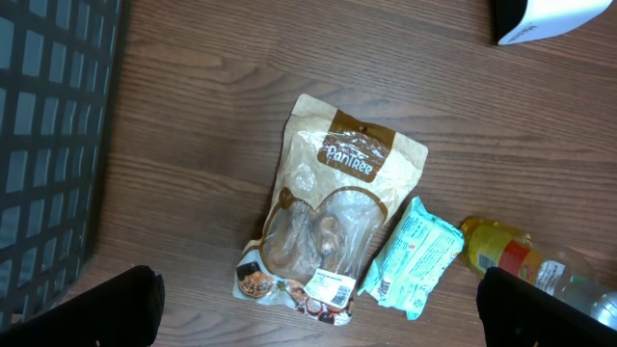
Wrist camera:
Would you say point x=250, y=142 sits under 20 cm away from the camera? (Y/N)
N
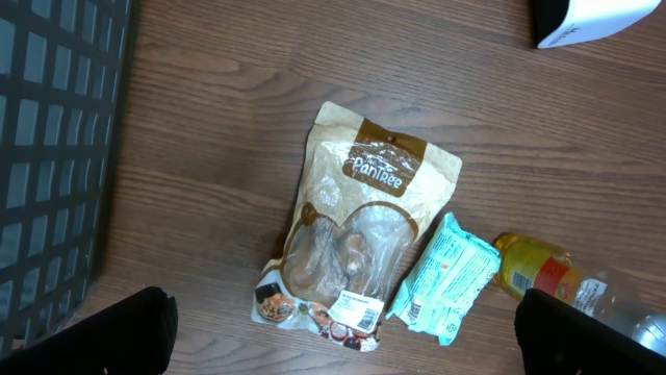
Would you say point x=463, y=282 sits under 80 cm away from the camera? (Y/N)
Y
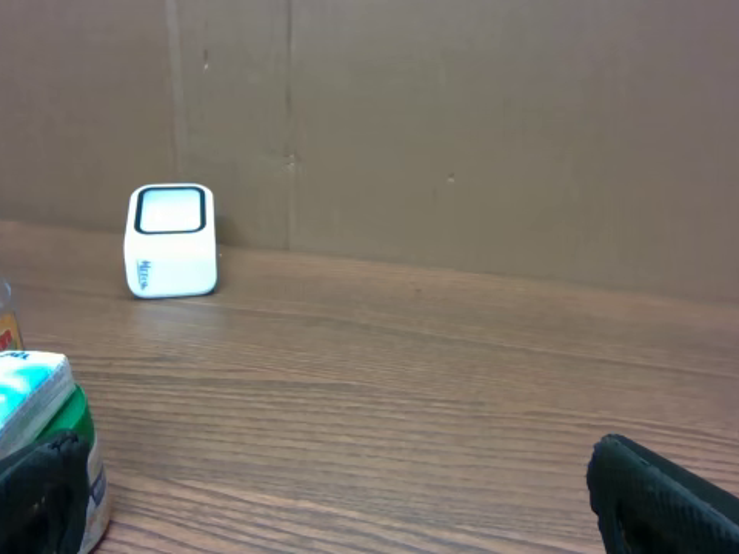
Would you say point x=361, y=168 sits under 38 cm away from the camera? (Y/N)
N
